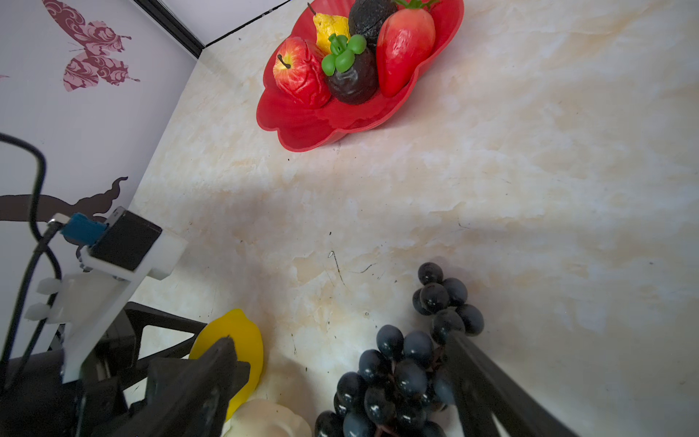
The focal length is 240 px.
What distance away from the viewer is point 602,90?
183 mm

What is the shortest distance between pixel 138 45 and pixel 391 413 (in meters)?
0.871

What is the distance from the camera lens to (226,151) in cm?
43.1

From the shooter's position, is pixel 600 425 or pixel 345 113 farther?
pixel 345 113

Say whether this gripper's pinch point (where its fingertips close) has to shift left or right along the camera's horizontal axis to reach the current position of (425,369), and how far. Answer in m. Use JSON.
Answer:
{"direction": "right", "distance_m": 0.050}

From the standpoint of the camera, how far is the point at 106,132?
0.575 metres

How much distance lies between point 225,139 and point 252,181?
0.459 ft

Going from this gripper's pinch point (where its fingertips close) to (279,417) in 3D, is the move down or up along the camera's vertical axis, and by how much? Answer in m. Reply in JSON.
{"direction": "down", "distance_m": 0.095}

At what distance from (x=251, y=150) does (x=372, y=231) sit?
257 mm

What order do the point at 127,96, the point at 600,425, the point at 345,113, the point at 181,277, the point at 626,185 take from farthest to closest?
the point at 127,96 > the point at 181,277 > the point at 345,113 > the point at 626,185 > the point at 600,425

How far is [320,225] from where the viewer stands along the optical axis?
27.2 centimetres

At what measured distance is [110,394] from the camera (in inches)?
5.88

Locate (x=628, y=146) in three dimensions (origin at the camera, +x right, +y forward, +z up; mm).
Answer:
(194, 165, 40)

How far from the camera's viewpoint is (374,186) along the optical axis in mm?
254

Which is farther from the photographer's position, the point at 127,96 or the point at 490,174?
the point at 127,96

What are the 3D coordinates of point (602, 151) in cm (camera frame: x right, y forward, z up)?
(18.3, 17.1, 3.8)

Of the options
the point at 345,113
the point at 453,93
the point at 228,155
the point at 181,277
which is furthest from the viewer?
the point at 228,155

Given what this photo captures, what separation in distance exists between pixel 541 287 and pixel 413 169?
0.130 m

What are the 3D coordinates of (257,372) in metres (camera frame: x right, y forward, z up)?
(-0.077, 0.230, -0.142)

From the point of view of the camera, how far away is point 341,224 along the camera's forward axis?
258 millimetres

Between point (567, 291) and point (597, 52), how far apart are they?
0.178 meters

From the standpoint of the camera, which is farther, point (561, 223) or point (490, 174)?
point (490, 174)

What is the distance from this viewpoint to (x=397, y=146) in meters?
0.257

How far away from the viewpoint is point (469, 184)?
0.683ft

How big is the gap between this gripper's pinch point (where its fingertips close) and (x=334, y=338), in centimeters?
13.9

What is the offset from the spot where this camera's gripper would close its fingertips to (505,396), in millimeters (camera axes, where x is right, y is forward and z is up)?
(40, -35, 8)

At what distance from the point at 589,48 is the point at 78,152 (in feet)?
2.800
